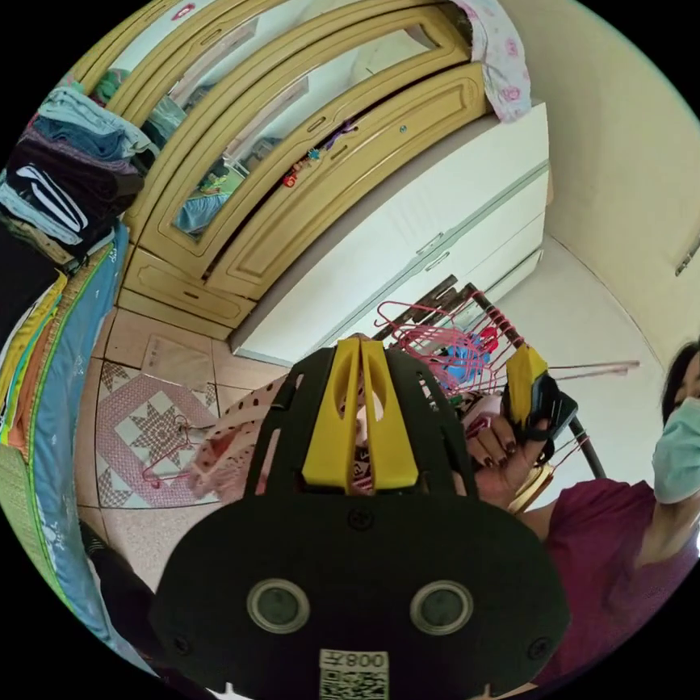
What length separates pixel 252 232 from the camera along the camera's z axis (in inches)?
50.26

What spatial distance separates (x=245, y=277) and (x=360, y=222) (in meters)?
0.918

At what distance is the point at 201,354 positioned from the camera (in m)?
1.718

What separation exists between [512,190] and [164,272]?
11.020ft

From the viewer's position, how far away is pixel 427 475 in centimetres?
6.1

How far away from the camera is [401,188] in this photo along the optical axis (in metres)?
1.356

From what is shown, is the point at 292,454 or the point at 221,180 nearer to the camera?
the point at 292,454

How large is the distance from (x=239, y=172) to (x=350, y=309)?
1486mm

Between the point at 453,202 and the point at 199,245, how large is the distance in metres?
2.032

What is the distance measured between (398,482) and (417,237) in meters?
2.096

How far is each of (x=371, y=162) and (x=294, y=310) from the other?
1263mm

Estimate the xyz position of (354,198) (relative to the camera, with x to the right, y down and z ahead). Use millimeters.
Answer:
(24, -1059, 1388)

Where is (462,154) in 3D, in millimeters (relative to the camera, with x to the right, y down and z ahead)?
(866, -1549, 1261)

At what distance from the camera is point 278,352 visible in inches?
88.11

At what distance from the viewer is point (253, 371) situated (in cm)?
212.2

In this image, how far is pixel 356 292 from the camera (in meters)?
1.994

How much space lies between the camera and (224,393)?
173.7 cm

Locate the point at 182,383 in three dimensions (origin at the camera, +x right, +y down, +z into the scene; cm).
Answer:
(-126.4, 25.4, 144.7)

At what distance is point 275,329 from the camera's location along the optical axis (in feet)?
6.355

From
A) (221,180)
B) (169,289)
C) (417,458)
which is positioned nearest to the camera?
(417,458)

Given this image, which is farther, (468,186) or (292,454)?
(468,186)

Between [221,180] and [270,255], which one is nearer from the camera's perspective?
[221,180]

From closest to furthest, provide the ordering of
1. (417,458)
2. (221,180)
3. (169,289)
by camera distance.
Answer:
(417,458), (221,180), (169,289)
